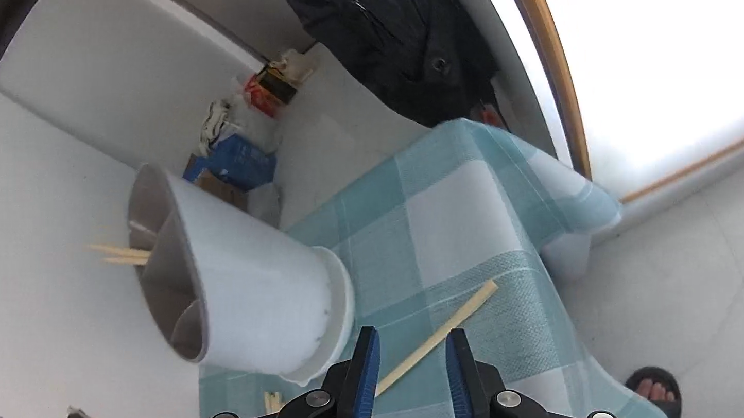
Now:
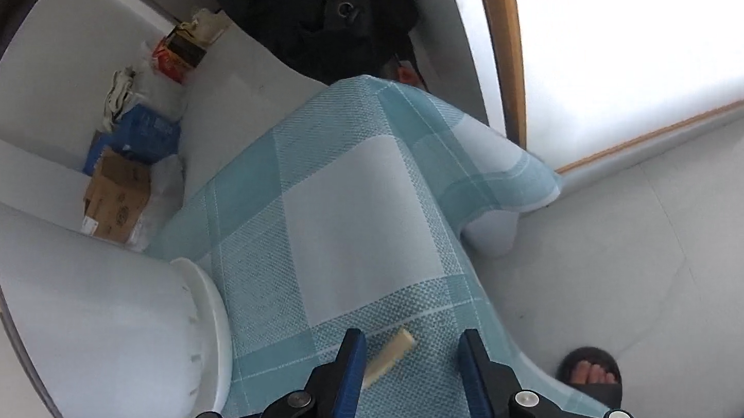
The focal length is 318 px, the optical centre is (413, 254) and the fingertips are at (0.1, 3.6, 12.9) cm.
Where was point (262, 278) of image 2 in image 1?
[385, 259]
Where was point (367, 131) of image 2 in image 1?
[466, 157]
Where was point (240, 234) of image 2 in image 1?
[368, 230]
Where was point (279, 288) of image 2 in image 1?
[400, 264]
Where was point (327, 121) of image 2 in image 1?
[437, 150]
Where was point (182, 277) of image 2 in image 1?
[319, 258]
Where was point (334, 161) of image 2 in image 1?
[444, 178]
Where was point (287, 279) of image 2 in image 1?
[406, 258]
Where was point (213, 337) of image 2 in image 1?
[340, 301]
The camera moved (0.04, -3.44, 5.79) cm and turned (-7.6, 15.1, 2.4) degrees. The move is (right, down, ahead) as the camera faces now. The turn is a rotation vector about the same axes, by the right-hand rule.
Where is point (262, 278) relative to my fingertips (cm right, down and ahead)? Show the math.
Same point in image 1: (385, 259)
Lens distortion: small
Corrected for the turn = (385, 259) rotated by (7.6, -15.1, -2.4) degrees = (295, 219)
Parallax in y = 219 - 278 = -59 px
Pixels from centre = 219 - 254 = -35 px
Depth = (focal length · move down - pixels from centre · move ahead) / parallax = (318 · (-3.44) - (-35) · 5.79) / (-59) = (-1093.92 - (-202.65)) / (-59) = -891.27 / (-59) = 15.1 cm
Right of the camera ≈ -7.9 cm
Down from the camera ≈ 1.2 cm
Offset = (right, down, depth) - fingertips = (-7.9, 1.2, 15.1) - (0.1, 3.6, 12.9) = (-8.0, -2.4, 2.2) cm
Is that point where the fingertips would close? no
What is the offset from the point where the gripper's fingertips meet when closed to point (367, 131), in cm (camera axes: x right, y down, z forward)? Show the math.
Same point in image 1: (466, 157)
Lens distortion: too large to triangulate
Estimated depth ≈ 13.6 cm
Right of the camera ≈ -2.1 cm
Down from the camera ≈ -5.6 cm
Offset = (right, down, depth) - fingertips = (-2.1, -5.6, 13.6) - (0.1, 3.6, 12.9) = (-2.2, -9.2, 0.7) cm
Is that point where the fingertips would close? no
